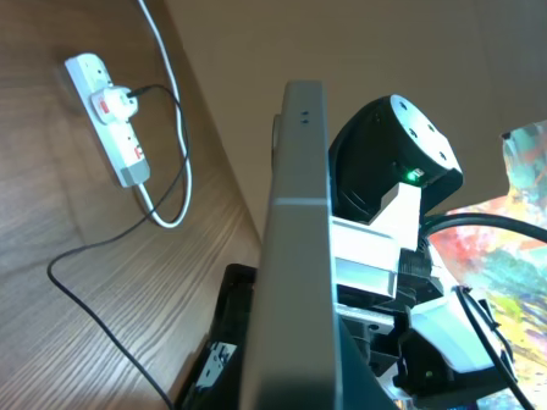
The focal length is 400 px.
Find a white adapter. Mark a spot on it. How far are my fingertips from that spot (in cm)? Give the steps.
Where the fingertips would meet: pixel (297, 331), depth ≈ 9.5 cm
White adapter: pixel (109, 105), depth ≈ 55.6 cm
Forward = object depth − fingertip depth = 55.6 − 9.5 = 46.1 cm
Right of the fingertips ≈ -27.0 cm
Down from the fingertips ≈ -15.5 cm
Total distance = √(forward² + right² + down²) = √(46.1² + (-27.0)² + (-15.5)²) = 55.6 cm
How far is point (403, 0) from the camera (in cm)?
84.3
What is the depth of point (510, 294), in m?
2.751
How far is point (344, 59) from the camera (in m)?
0.903
